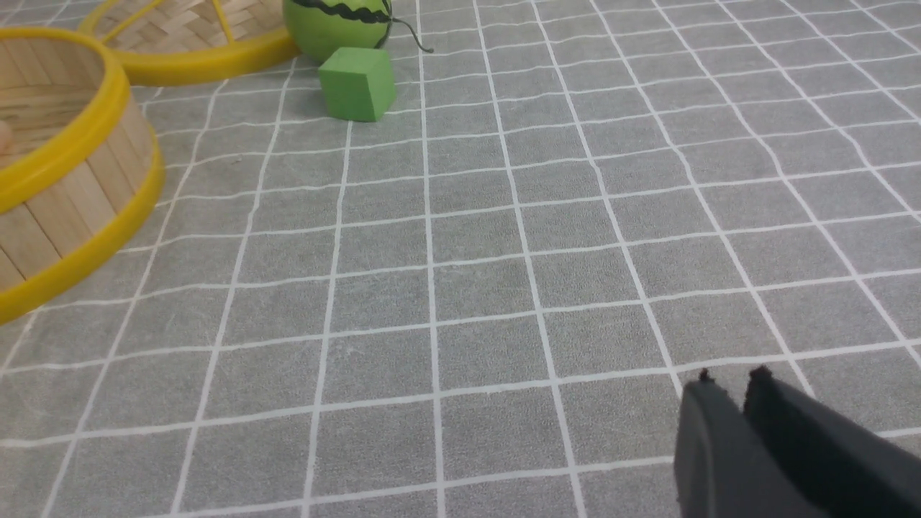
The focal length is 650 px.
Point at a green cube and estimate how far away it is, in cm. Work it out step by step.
Pixel: (357, 83)
Opposite edges: (357, 47), (357, 121)
Apparent span = 121 - 47 = 74 px
Physical span: about 4.8 cm
Distance from the camera = focal length * physical span / apparent span = 650 * 4.8 / 74 = 42.2 cm
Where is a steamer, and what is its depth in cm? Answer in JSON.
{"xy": [80, 180], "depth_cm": 32.5}
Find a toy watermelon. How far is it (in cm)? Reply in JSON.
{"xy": [338, 24], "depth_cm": 45.5}
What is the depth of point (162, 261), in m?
0.343
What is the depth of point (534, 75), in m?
0.469
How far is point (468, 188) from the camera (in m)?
0.374
